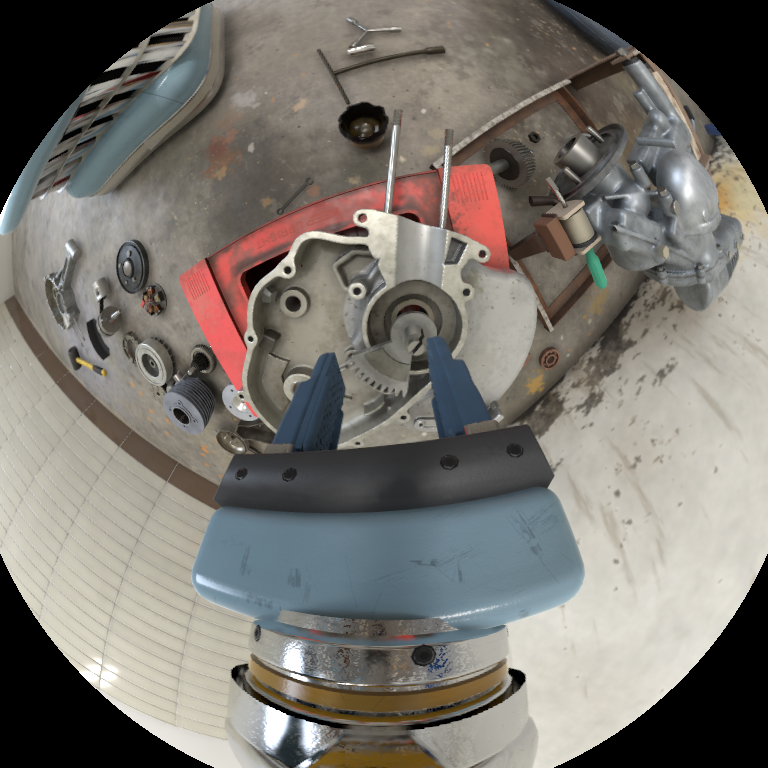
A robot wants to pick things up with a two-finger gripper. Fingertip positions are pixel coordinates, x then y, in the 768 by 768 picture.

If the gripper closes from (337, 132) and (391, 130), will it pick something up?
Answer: Yes

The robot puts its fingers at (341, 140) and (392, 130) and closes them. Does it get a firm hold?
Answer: Yes

